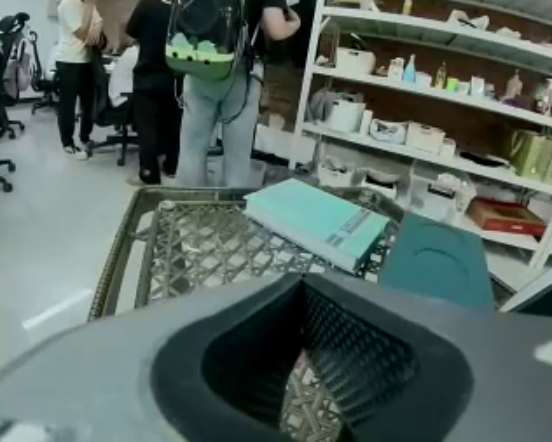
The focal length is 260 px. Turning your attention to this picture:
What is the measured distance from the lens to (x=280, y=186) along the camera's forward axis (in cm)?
57.9

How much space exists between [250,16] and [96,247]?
138.9cm

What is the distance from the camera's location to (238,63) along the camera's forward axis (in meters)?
1.026

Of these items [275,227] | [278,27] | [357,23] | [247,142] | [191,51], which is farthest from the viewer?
[357,23]

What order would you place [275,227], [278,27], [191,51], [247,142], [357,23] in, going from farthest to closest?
[357,23]
[247,142]
[278,27]
[191,51]
[275,227]

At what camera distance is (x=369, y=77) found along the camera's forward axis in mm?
1445

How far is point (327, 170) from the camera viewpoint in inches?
71.69

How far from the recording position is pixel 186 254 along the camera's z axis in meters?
0.418

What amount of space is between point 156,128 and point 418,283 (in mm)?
1871

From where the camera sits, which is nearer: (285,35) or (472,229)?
(285,35)

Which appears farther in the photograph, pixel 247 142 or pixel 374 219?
pixel 247 142

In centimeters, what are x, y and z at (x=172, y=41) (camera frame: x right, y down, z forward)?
(-42.5, -67.3, 83.4)

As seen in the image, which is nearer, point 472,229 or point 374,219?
point 374,219

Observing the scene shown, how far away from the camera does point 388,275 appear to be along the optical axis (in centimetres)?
31.9

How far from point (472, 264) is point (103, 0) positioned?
5152 millimetres

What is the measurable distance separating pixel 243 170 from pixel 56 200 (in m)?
1.283

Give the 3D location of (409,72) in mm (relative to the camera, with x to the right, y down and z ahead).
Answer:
(860, -909, 1367)

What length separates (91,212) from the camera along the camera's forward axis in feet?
4.929

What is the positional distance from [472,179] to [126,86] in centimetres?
299.1

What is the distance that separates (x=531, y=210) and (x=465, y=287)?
2443mm

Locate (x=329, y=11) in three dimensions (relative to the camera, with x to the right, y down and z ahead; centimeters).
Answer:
(34.3, -135.3, 134.1)

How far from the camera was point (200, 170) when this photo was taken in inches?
55.02

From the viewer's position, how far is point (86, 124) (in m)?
2.001
